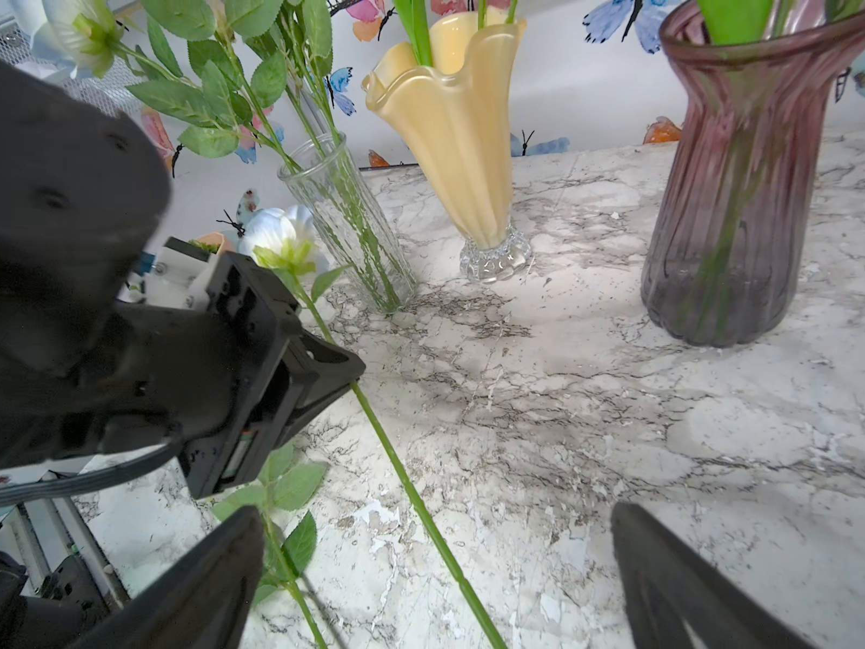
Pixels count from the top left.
To bring the yellow vase located at column 442, row 104 horizontally closer to the purple vase located at column 719, row 273, is moving it rightward in the image the wrong way?
no
Starting at the yellow vase located at column 442, row 104 and applying the offset to the purple vase located at column 719, row 273 twice, on which side of the purple vase located at column 719, row 273 do you land, right or left?
right
Sorting the purple vase located at column 719, row 273 and the yellow vase located at column 442, row 104 by pixel row counted from the top, smallest first, which ends up first in the list: the yellow vase located at column 442, row 104 or the purple vase located at column 719, row 273?
the yellow vase
